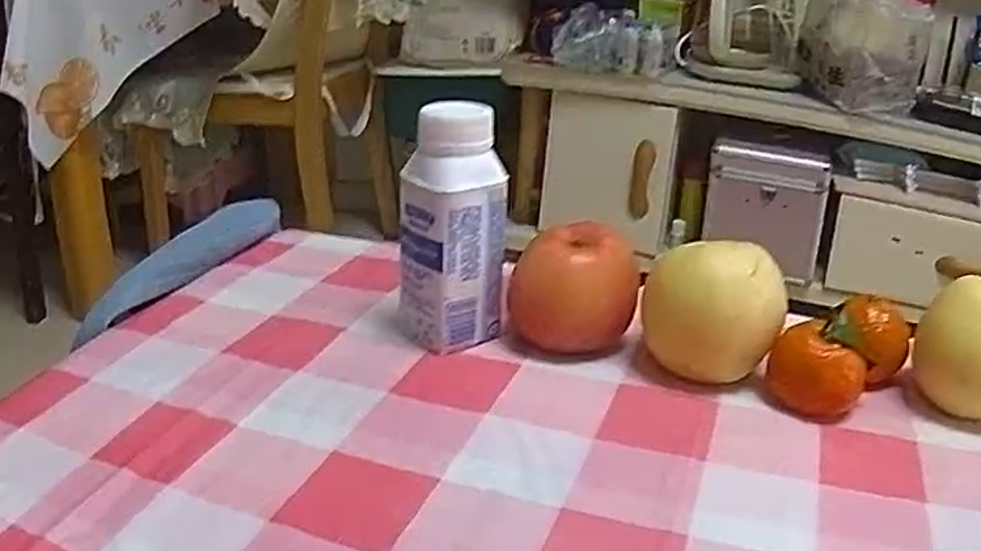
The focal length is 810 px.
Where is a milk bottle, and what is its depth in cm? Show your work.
Pixel: (455, 245)
Edges: (449, 352), (456, 100)
Size in the image = √((456 − 449)² + (352 − 100)²) = 252 px
Actual size ≈ 13.8 cm
Distance from the camera = focal length × actual size ÷ size in the image = 810 × 13.8 ÷ 252 = 44.4 cm
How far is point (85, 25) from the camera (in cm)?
113.9
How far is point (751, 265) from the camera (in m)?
0.413
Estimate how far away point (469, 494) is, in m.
0.346
